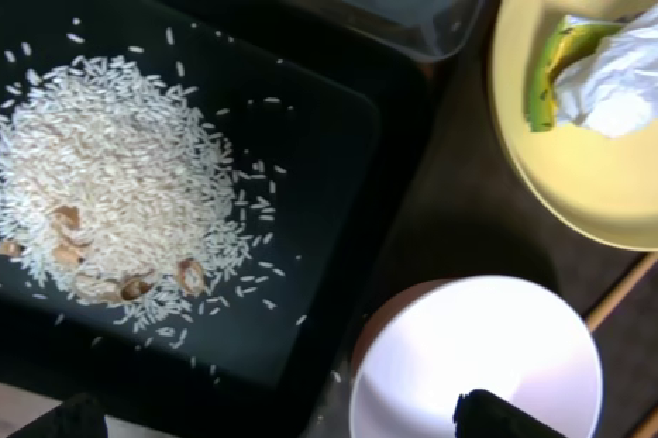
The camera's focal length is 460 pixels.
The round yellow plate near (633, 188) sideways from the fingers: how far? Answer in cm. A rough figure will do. Maybe 19 cm right.
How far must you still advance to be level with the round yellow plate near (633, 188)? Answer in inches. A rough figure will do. That'd be 6 in.
